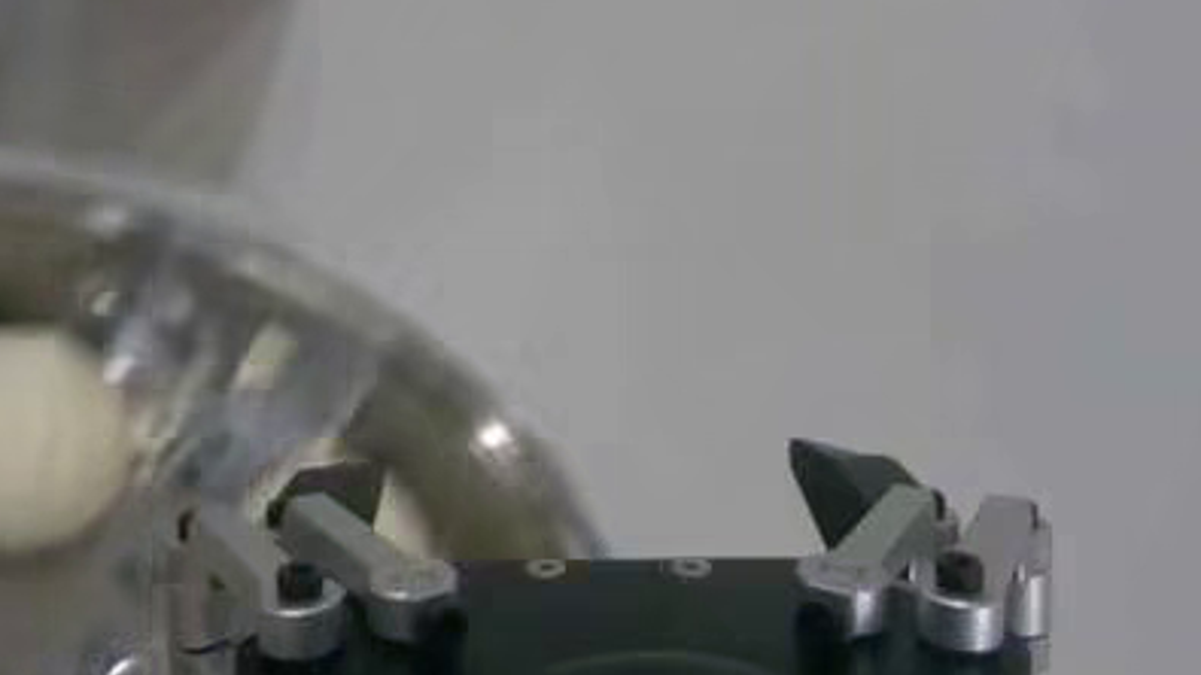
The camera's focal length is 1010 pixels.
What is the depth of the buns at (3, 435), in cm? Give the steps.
True size ≈ 7.4 cm
Opposite edges: (3, 326), (3, 554)
Apparent size = 554 − 326 = 228 px
Distance from the camera = focal length × true size ÷ apparent size = 1010 × 7.4 ÷ 228 = 32.8 cm
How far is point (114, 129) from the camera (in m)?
1.098
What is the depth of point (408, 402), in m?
0.387
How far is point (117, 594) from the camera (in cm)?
32.0
